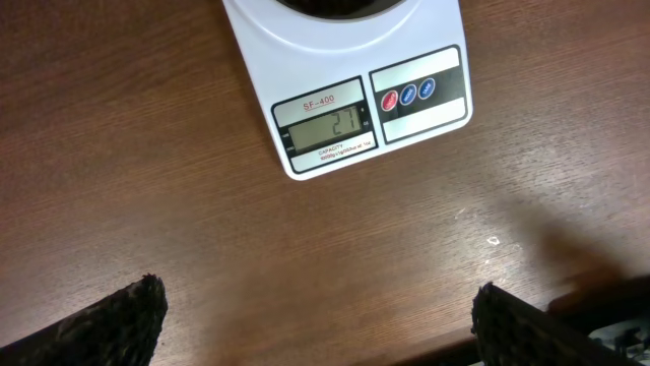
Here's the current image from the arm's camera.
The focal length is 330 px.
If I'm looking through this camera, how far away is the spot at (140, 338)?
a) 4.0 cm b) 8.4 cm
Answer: b
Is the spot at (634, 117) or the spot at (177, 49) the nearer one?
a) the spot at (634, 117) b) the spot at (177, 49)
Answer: b
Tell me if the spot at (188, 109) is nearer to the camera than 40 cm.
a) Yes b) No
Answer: a
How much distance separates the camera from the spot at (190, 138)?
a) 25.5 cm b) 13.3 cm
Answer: a
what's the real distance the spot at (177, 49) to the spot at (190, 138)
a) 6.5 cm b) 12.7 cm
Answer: a
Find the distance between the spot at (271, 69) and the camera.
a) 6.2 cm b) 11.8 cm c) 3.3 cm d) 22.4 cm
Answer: d
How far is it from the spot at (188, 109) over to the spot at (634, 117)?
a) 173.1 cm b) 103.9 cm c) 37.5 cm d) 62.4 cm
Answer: c
